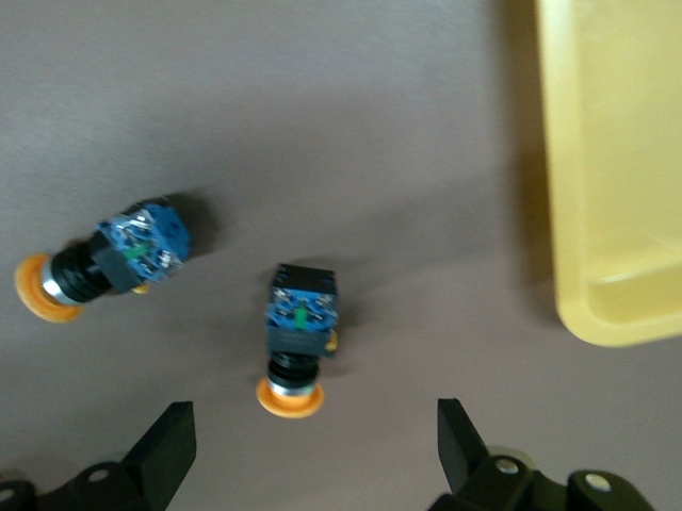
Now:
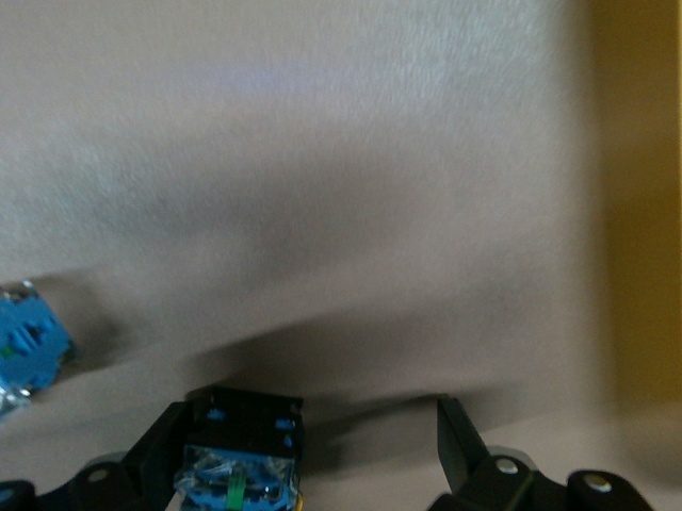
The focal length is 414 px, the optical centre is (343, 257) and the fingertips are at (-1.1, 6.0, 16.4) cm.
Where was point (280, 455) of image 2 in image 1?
[326, 292]
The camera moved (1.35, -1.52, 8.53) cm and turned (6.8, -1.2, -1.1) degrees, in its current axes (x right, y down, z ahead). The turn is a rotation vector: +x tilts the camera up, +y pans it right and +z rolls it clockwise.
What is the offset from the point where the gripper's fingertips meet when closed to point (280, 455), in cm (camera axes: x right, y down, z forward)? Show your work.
Match in image 1: (326, 292)
Lens distortion: small
Without the rotation = (326, 292) rotated by (-6.8, 1.2, 1.1) degrees = (333, 342)
Parallax in y = 342 - 455 = -113 px
Pixels from centre = 342 - 257 = 85 px
Depth = (focal length * move down - pixels from centre * move ahead) / parallax = (414 * (-1.52) - 85 * 8.53) / (-113) = (-629.28 - 725.05) / (-113) = -1354.33 / (-113) = 12.0 cm
Right of the camera = (x - centre x) * depth / focal length = (280 - 343) * 12.0 / 414 = -1.8 cm
Down from the camera = (y - centre y) * depth / focal length = (455 - 257) * 12.0 / 414 = 5.7 cm
From the fingertips = (right, down, depth) - fingertips = (-1.8, 5.7, 12.0) - (-1.1, 6.0, 16.4) = (-0.7, -0.3, -4.4) cm
Between the fingers? maybe
